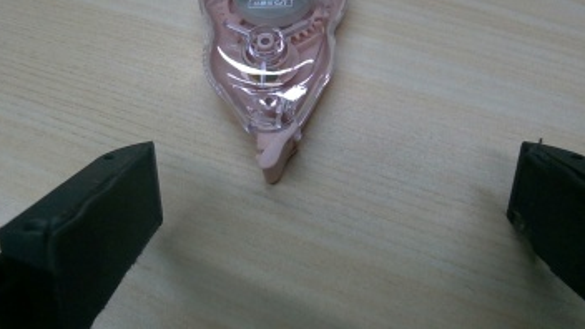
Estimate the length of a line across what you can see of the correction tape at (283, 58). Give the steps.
Physical size ≈ 4.0 cm
Opposite edges: (207, 43), (330, 68)
Apparent size = √((330 - 207)² + (68 - 43)²) = 126 px
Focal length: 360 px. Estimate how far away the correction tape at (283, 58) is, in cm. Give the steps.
Distance = focal length × physical size / apparent size = 360 × 4.0 / 126 = 11.4 cm
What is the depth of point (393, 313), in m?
0.091
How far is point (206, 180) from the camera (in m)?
0.109
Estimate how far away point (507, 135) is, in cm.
11.1
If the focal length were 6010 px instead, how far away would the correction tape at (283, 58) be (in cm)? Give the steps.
Distance = focal length × physical size / apparent size = 6010 × 4.0 / 126 = 190.8 cm
